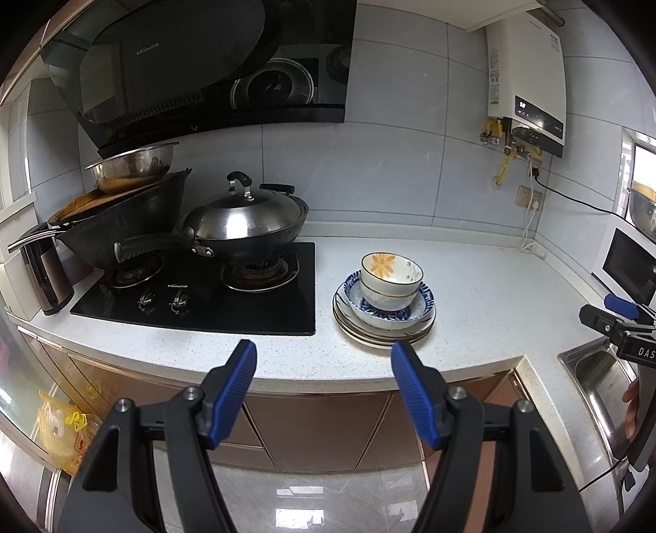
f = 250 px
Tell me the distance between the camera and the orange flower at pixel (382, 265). roughly 49.2 cm
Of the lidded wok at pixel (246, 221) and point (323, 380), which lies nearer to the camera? point (323, 380)
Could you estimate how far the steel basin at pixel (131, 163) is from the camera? roughly 41.2 cm
